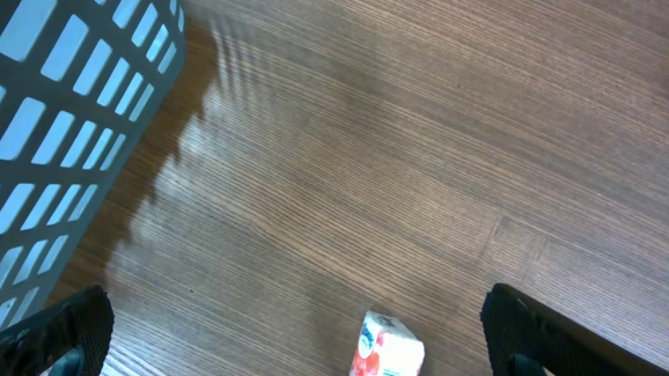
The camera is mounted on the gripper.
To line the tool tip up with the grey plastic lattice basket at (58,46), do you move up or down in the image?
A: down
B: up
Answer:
B
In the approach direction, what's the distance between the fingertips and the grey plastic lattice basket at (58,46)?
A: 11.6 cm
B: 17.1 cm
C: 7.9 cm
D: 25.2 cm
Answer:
C
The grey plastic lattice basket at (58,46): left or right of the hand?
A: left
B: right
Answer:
A
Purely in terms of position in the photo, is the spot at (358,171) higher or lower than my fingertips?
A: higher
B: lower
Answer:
A
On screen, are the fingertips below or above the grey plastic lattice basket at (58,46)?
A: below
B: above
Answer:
A
